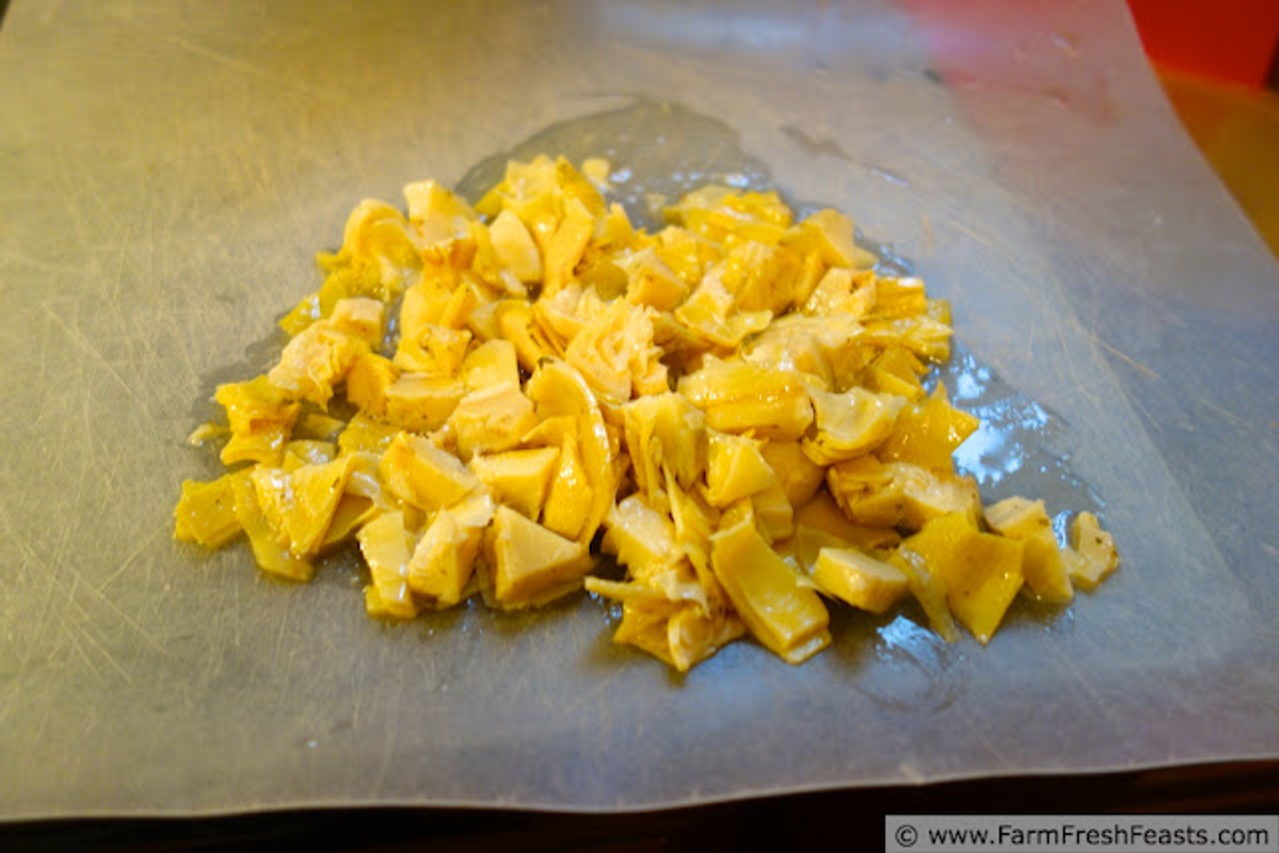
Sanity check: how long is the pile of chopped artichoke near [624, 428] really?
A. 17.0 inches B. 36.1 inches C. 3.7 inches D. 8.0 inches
D.

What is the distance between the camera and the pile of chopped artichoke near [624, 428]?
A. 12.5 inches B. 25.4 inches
A.

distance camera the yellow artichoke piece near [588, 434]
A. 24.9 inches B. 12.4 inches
B.

